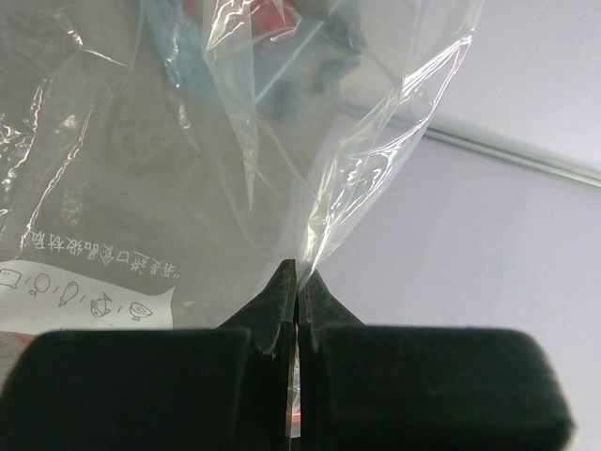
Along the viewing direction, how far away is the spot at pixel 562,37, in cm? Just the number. 54.9
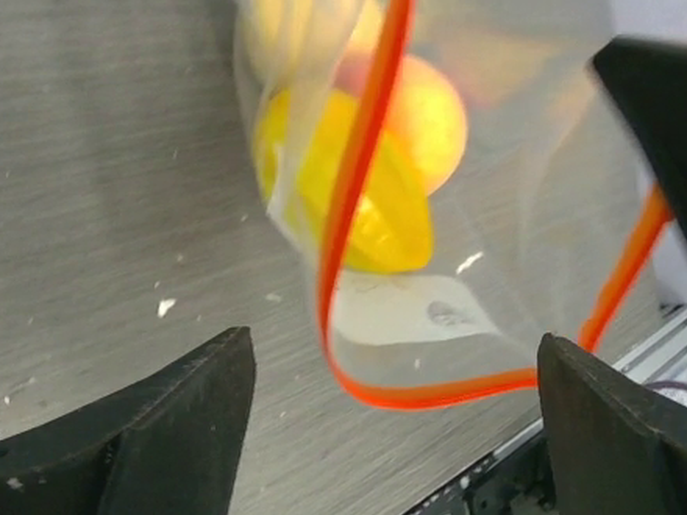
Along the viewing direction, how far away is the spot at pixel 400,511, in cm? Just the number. 42.2
